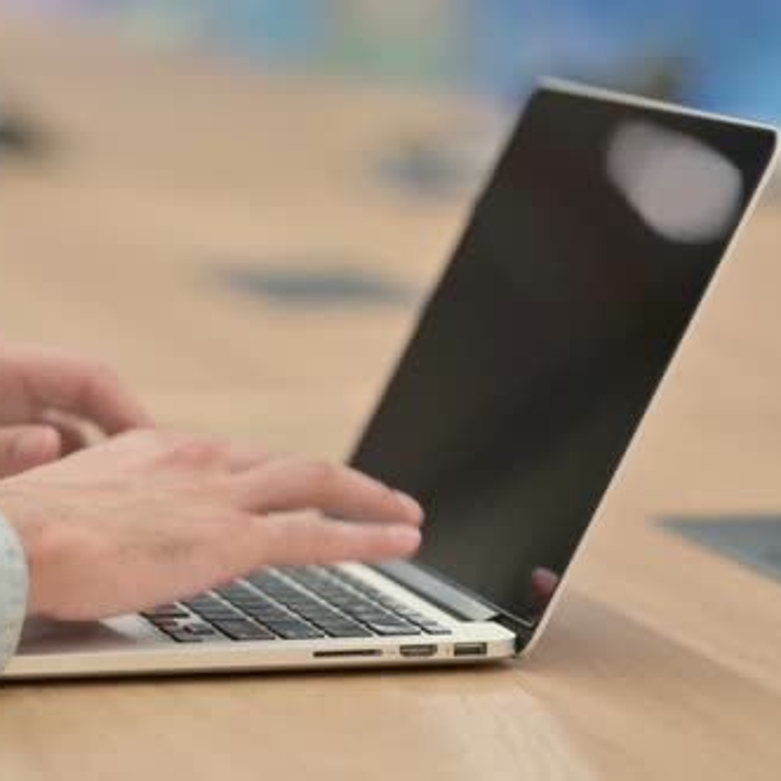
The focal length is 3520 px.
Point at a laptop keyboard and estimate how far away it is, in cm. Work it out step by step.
Location: (292, 610)
Endpoints: (142, 615), (448, 629)
Size in pixels = sqrt((448 - 142)^2 + (629 - 615)^2) = 306 px
Real size: about 11.7 cm
Depth = focal length * real size / size in pixels = 3520 * 11.7 / 306 = 134.6 cm
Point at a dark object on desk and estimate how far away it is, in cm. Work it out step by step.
Location: (314, 285)
Endpoints: (215, 271), (412, 292)
Size in pixels = sqrt((412 - 215)^2 + (292 - 271)^2) = 198 px
Real size: about 12.6 cm
Depth = focal length * real size / size in pixels = 3520 * 12.6 / 198 = 224.0 cm
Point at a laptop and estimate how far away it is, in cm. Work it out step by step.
Location: (490, 405)
Endpoints: (264, 666), (737, 123)
Size in pixels = sqrt((737 - 264)^2 + (666 - 123)^2) = 720 px
Real size: about 28.3 cm
Depth = focal length * real size / size in pixels = 3520 * 28.3 / 720 = 138.4 cm
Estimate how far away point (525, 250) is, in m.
1.458
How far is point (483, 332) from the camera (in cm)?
146.1
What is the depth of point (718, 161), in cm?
136.6
